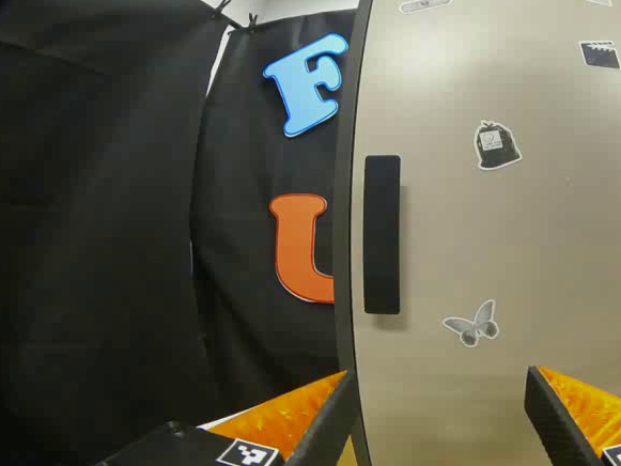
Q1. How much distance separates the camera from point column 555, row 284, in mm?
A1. 242 mm

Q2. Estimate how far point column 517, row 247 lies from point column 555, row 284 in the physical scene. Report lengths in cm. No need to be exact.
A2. 5 cm

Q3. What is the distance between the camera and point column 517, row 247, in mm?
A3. 257 mm

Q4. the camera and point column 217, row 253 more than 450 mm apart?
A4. yes

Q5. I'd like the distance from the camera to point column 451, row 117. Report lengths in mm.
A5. 283 mm

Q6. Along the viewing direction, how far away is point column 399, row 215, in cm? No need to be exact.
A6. 29 cm

